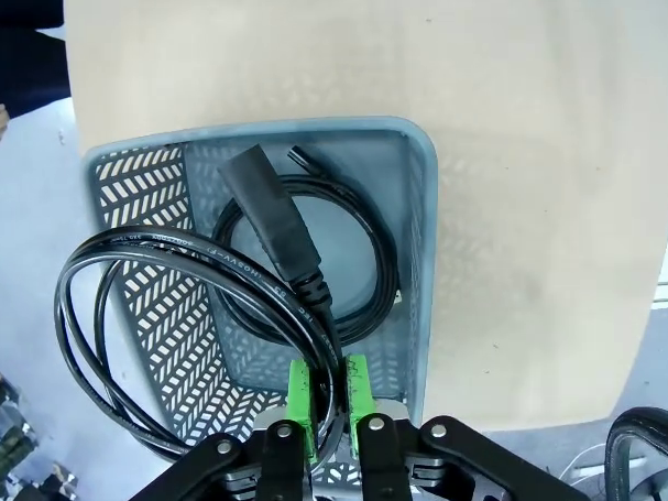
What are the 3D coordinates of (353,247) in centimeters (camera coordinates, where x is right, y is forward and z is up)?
(1.7, 34.5, 0.3)

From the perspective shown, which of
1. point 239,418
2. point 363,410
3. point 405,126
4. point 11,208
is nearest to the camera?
point 363,410

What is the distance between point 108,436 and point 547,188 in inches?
108.63

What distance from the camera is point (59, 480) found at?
8.899 feet

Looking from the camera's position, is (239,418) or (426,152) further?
(239,418)

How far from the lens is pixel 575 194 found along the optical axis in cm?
29.4

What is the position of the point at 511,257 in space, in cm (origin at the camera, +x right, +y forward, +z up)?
(15.6, 32.7, -0.4)

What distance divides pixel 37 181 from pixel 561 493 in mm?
1961

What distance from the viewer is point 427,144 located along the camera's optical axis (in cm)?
18.3

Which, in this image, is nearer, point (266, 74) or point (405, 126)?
point (405, 126)

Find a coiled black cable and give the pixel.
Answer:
[145, 320]

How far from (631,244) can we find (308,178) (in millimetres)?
303

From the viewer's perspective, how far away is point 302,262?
13.0cm

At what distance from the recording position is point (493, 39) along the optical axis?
0.26 meters

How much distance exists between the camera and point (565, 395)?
375 millimetres

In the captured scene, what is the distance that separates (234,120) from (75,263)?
0.22 meters

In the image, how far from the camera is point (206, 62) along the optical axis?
11.93 inches

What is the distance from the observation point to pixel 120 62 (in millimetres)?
312
